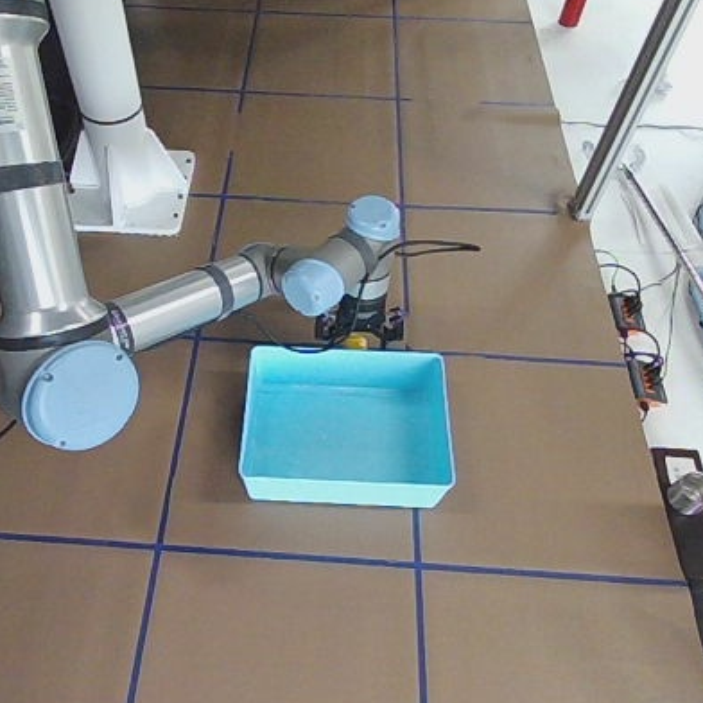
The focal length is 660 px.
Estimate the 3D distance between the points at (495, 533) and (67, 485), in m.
0.69
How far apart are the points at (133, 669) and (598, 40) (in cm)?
217.0
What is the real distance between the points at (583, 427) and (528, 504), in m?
0.19
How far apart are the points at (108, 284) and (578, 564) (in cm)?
98.3
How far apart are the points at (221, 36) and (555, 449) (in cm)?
144.4
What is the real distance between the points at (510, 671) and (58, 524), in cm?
70.4
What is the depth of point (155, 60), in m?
1.80
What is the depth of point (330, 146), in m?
1.59
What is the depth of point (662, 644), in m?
0.94
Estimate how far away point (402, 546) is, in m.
1.02
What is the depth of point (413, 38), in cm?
187.2
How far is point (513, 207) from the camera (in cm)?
146.6
